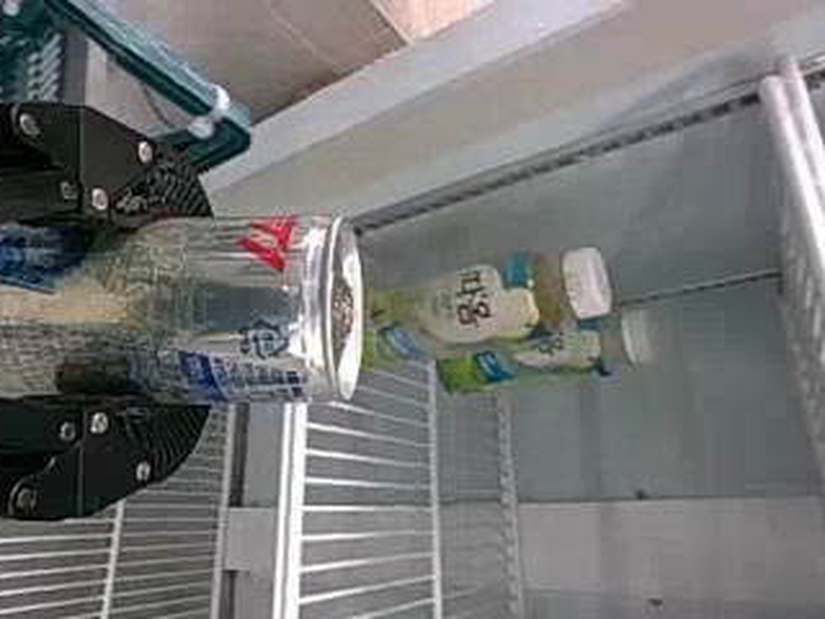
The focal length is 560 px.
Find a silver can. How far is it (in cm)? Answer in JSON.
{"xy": [184, 310], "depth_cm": 13.9}
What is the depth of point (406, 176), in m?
0.351
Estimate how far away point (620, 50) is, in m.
0.255
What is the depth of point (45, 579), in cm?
61.1
